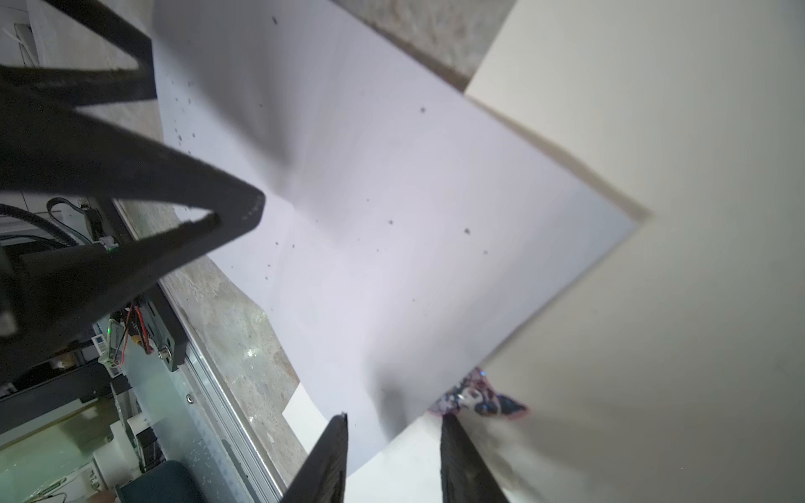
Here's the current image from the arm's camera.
With view-space z negative in front of the camera, would the envelope at 676,262 or the letter at 414,218 have a z of smaller magnitude? Answer the letter at 414,218 or the envelope at 676,262. The envelope
Would a hand coming straight in from the left edge of the frame pass the envelope at 676,262's horizontal position before reaching the letter at 414,218's? No
Which direction would be a mistaken instruction for sliding from the letter at 414,218 over to the envelope at 676,262 in this image, left or right? Left
If an ultrasonic sensor beside the lens pinged both, which echo would return last: the envelope at 676,262 or the letter at 414,218? The letter
